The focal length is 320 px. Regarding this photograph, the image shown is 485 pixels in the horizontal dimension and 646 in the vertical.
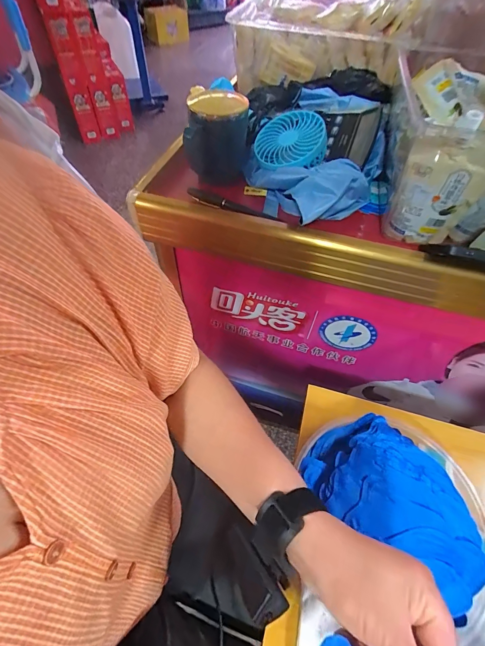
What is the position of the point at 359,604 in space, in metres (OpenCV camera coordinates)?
(0.078, 0.189, 0.214)

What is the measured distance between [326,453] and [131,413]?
27.4 centimetres

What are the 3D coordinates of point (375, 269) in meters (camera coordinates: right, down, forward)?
(0.162, -0.065, 0.388)

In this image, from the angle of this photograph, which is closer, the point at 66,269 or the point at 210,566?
the point at 66,269

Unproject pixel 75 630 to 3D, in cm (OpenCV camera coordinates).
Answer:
(-10.8, 19.9, 20.7)

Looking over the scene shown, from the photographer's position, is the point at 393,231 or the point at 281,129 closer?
the point at 393,231

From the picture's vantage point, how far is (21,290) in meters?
0.185

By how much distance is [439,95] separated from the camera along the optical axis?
13.27 inches

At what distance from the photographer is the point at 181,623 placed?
1.288 ft

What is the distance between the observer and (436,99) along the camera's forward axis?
1.103ft

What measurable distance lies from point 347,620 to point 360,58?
2.158 feet

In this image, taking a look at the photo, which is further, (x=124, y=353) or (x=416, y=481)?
(x=416, y=481)

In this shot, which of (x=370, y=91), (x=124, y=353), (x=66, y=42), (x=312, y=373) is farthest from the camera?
(x=66, y=42)

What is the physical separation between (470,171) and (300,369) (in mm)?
409

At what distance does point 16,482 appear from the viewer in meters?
0.177

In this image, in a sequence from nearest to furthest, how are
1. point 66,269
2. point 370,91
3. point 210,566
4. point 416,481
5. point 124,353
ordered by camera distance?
1. point 66,269
2. point 124,353
3. point 416,481
4. point 210,566
5. point 370,91

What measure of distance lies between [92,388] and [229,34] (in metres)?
2.779

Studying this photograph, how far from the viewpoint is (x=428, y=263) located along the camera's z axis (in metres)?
0.370

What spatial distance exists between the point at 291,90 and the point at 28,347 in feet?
1.787

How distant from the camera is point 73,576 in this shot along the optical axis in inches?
8.05

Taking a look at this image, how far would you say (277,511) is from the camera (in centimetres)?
25.8

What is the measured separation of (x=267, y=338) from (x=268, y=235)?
0.246m

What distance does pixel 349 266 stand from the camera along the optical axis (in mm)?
395
